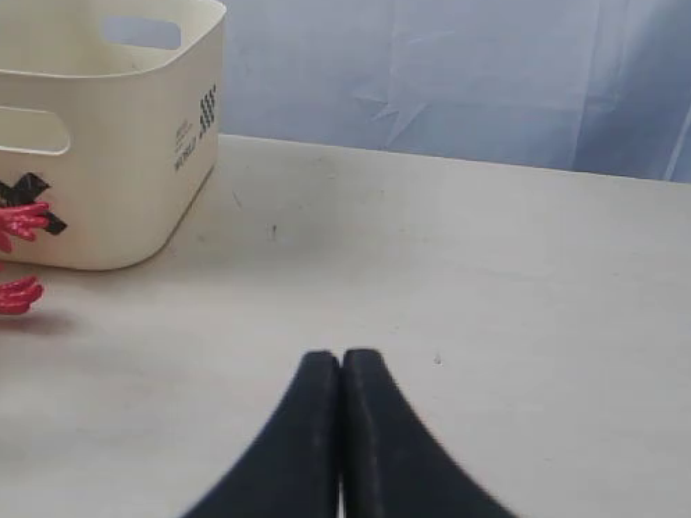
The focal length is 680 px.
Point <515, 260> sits 53.4 centimetres from the camera.
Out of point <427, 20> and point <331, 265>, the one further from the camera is point <427, 20>.
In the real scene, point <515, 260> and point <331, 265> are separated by 14.4 centimetres, point to point.
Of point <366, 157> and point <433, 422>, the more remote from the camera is point <366, 157>.
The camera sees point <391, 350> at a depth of 43.2 centimetres.
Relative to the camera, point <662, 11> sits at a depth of 70.6 centimetres.
